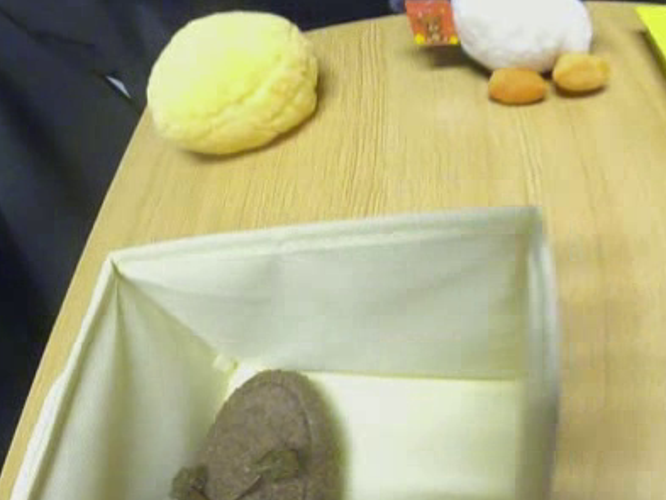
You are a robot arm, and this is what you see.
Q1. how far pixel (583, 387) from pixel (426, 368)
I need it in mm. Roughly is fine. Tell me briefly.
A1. That's roughly 105 mm.

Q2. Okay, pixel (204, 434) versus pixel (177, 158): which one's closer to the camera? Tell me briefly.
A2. Going with pixel (204, 434).

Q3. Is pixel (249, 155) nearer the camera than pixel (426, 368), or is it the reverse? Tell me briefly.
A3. Pixel (426, 368).

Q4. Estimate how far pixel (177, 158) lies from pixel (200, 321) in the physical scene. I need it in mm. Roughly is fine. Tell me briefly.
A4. Estimated: 359 mm.

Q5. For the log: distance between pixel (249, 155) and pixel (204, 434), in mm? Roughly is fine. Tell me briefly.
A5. 345 mm or so.

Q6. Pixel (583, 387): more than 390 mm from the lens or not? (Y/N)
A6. N

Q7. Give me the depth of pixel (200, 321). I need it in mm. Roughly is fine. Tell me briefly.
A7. Roughly 307 mm from the viewpoint.

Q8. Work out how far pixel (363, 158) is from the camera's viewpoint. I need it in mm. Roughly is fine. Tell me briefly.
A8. Approximately 500 mm.

